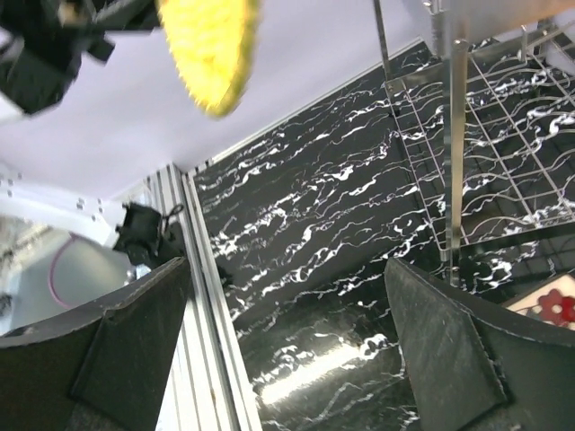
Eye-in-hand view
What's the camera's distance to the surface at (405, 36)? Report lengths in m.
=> 0.861 meters
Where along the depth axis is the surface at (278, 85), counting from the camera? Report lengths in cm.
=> 84.4 centimeters
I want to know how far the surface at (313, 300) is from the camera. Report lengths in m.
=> 0.538 meters
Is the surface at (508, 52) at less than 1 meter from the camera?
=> Yep
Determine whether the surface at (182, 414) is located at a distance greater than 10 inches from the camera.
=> Yep
